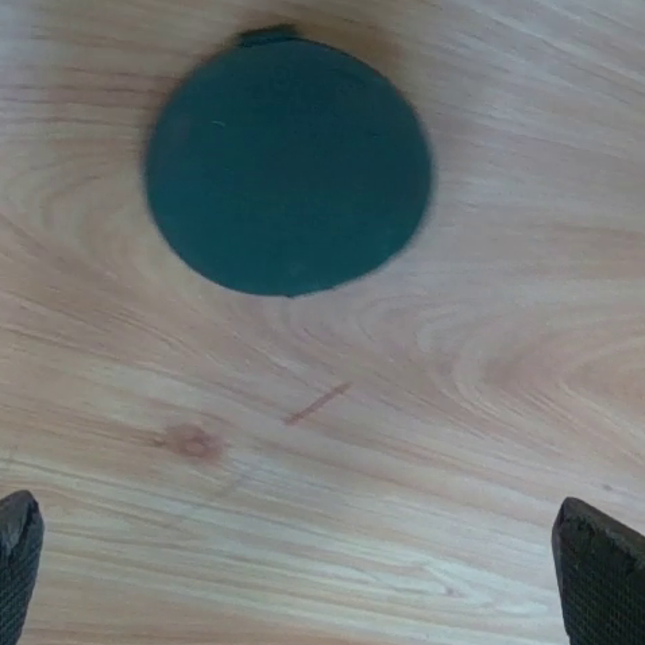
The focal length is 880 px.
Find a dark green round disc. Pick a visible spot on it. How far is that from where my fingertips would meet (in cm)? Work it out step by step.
Where the fingertips would meet: at (295, 517), depth ~ 14.9 cm
Dark green round disc: at (290, 151), depth ~ 15.6 cm
Forward = object depth - fingertip depth = 15.6 - 14.9 = 0.7 cm
Right of the fingertips ~ -0.1 cm
Down from the fingertips ~ -6.4 cm
Distance = sqrt(forward**2 + right**2 + down**2) = sqrt(0.7**2 + (-0.1)**2 + (-6.4)**2) = 6.4 cm
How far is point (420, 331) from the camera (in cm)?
19.8
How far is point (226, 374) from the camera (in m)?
0.20
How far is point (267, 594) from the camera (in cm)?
26.3
